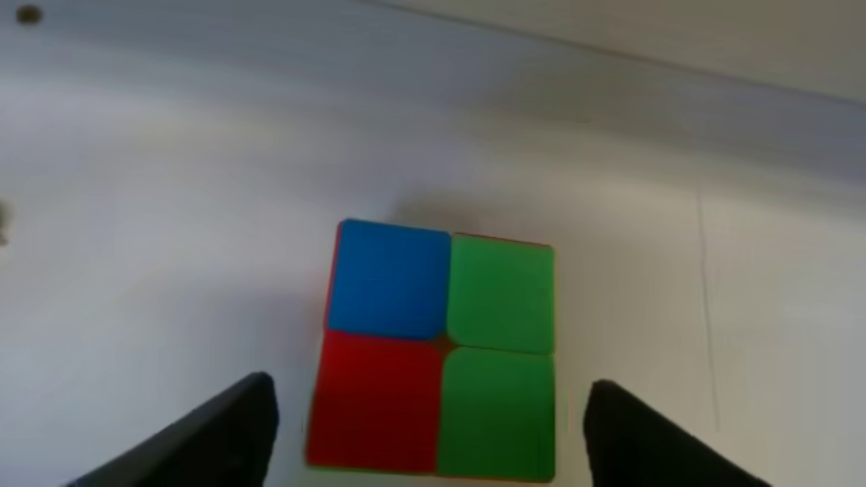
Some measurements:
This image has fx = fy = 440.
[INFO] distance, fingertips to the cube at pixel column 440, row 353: 1 cm.
